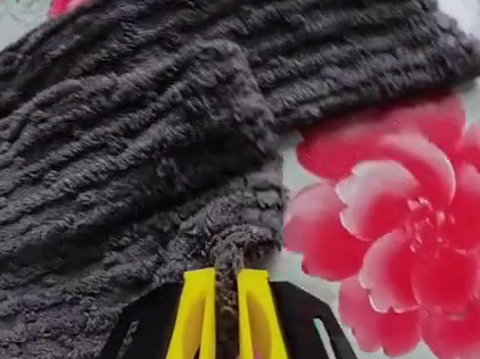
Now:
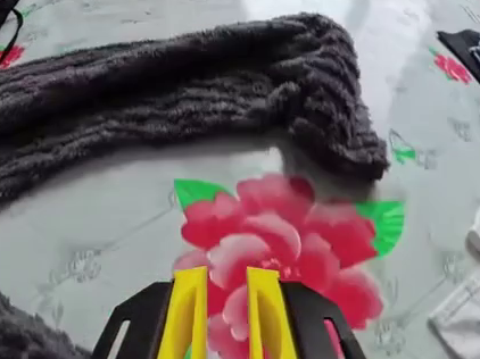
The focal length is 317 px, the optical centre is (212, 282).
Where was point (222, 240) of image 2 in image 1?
[354, 169]
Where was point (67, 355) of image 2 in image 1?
hidden
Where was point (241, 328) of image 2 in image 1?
[378, 295]
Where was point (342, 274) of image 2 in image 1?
out of view
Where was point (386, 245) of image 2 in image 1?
out of view
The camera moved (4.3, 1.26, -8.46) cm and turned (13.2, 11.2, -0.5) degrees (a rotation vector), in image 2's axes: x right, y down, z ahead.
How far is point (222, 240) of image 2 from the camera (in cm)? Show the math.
Same point in image 1: (354, 169)
Lens distortion: too large to triangulate
Depth by eye ≈ 30.8 cm
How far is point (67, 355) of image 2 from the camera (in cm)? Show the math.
Same point in image 1: hidden, so can't triangulate
Depth by eye ≈ 24.5 cm
